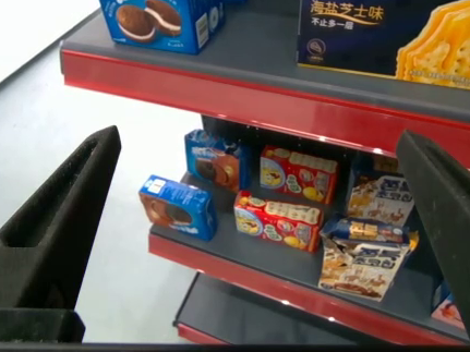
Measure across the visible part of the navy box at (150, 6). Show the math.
Real size ≈ 12.4 cm
Edges: (101, 6), (223, 6)
Apparent size = 223 − 101 = 122 px
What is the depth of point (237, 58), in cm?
35.2
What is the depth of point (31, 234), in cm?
8.5
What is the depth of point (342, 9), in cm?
28.9
